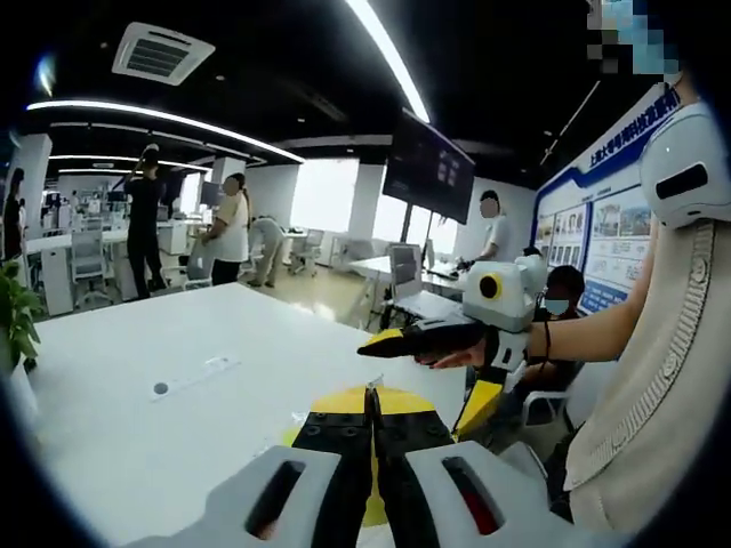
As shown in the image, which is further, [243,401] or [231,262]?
[231,262]

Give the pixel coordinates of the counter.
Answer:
(137, 422)

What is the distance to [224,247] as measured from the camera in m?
1.851

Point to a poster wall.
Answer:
(605,228)

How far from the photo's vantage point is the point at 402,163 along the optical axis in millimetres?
800

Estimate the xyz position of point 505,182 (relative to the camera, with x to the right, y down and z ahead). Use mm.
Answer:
(2676, -1821, 3997)

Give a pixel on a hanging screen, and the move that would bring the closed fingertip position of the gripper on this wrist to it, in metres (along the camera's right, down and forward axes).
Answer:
[428,169], offset (0.239, -0.472, 0.767)

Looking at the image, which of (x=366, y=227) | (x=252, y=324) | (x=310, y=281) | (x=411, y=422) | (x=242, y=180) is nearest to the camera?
(x=411, y=422)

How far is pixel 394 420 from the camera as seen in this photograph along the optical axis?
0.231 ft

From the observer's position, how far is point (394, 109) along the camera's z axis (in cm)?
291.2

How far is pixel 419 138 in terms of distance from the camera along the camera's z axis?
81.5cm

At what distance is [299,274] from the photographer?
4.734m

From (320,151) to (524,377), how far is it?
570.0 centimetres

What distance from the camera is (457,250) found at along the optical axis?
4483mm

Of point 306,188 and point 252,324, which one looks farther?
point 306,188

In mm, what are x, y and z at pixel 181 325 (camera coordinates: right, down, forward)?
(-642, 176, 622)

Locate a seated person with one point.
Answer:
(560, 308)

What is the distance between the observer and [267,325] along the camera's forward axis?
2.643ft

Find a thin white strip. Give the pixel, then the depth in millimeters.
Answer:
[194, 377], 432 millimeters

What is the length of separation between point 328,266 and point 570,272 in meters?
4.701

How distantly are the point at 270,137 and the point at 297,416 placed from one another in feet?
17.559

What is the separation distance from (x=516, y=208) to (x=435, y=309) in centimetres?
418.8
